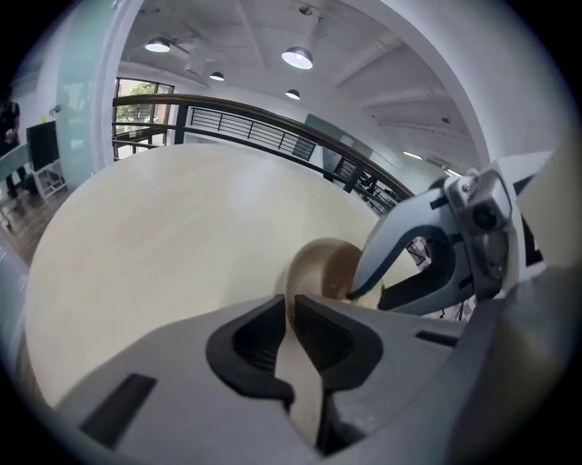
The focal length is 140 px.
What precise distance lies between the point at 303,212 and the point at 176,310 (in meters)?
0.285

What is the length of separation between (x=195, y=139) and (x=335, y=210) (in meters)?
7.135

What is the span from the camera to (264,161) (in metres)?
0.535

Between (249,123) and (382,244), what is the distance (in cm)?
672.0

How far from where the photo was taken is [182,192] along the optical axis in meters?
0.211

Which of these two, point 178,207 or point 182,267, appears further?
point 178,207

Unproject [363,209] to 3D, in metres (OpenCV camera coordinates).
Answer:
(0.332, -0.093, 0.571)

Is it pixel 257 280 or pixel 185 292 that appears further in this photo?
pixel 257 280

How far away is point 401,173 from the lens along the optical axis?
5.311 meters

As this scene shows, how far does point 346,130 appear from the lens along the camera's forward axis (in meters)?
4.891

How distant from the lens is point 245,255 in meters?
0.172

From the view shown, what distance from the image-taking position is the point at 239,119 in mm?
4642

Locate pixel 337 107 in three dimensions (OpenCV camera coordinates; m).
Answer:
(1.892, -4.813, 4.146)

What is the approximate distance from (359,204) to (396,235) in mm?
593

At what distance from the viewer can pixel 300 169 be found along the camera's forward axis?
653 mm

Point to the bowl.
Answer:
(323, 268)

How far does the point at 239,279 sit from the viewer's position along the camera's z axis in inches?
5.72
